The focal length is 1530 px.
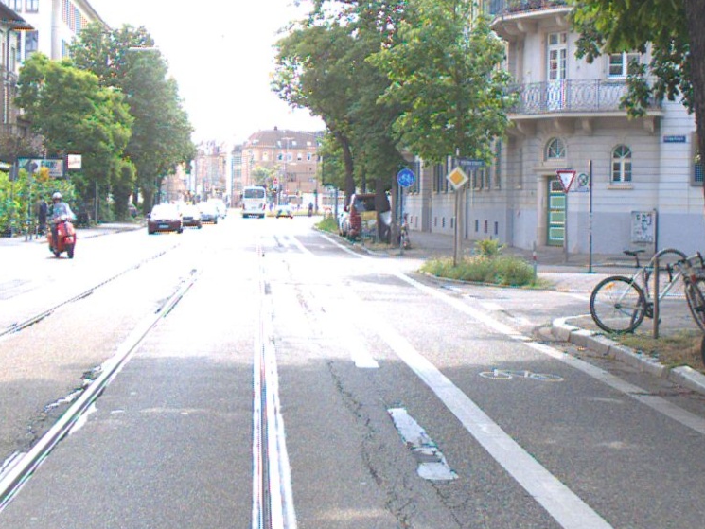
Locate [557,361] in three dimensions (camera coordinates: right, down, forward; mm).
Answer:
(2124, 963, 16026)

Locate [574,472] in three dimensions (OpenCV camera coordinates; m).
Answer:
(1.30, 1.16, 9.09)

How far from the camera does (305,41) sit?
197 feet

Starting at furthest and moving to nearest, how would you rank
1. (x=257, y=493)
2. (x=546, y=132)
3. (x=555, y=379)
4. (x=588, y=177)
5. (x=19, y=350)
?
(x=546, y=132) > (x=588, y=177) > (x=19, y=350) > (x=555, y=379) > (x=257, y=493)

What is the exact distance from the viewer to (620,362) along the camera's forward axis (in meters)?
16.2

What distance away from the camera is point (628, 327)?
18848 millimetres

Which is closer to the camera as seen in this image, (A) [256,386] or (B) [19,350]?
(A) [256,386]

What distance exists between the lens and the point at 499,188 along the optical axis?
190 ft

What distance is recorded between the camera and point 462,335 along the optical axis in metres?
19.1

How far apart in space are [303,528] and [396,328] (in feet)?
40.3

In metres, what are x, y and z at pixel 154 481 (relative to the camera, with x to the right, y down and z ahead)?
(-1.10, 1.14, 8.48)

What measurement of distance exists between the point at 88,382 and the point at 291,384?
5.78ft

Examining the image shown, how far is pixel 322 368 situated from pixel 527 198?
39.4m

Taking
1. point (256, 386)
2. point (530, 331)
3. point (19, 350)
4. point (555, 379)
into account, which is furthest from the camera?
point (530, 331)

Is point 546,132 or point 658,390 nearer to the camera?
point 658,390

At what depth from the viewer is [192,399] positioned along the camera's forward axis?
39.4ft

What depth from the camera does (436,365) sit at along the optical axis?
14993mm

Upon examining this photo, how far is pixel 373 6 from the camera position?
182 ft

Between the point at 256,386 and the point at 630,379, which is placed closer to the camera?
the point at 256,386

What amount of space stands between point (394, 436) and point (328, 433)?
1.49 ft

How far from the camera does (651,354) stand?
16123mm

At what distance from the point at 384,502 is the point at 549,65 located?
1796 inches

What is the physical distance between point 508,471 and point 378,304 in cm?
1596
